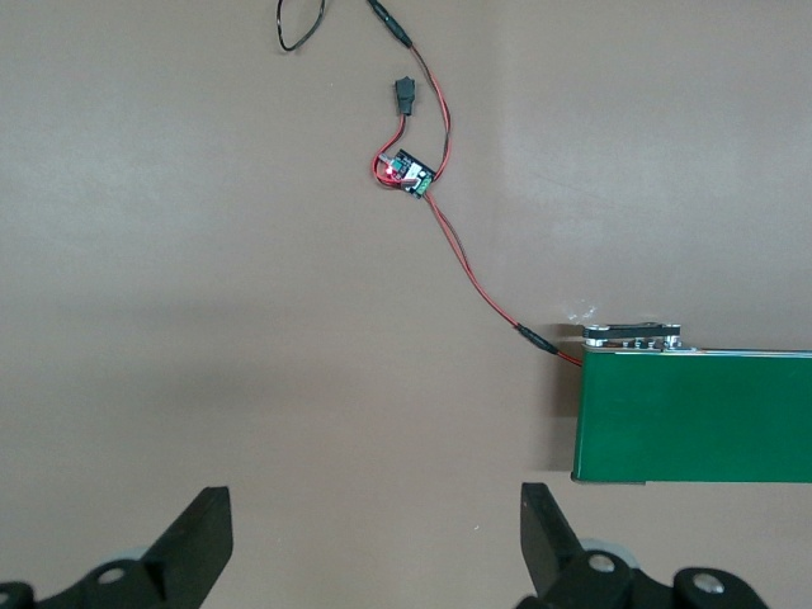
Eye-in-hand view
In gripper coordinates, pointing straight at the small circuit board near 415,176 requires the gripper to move up.
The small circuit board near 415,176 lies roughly 17.4 inches from the fingertips.
